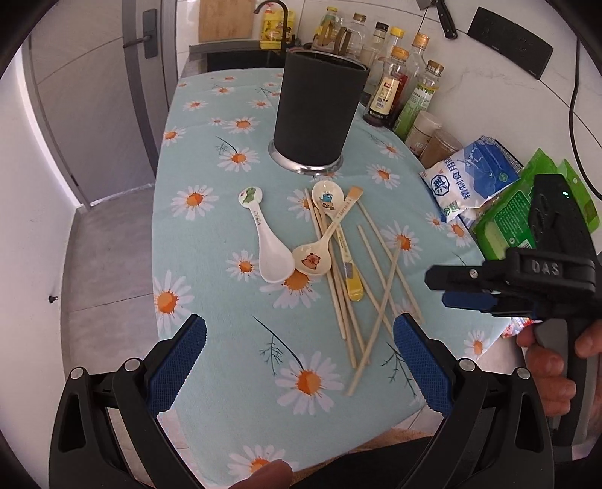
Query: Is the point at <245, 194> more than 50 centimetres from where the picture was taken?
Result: Nope.
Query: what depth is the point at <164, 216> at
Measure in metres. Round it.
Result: 0.25 metres.
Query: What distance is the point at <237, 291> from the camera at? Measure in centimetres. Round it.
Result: 22 centimetres.
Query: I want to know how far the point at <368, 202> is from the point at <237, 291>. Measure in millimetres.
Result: 212 millimetres.
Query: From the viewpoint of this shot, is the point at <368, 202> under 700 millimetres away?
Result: Yep.
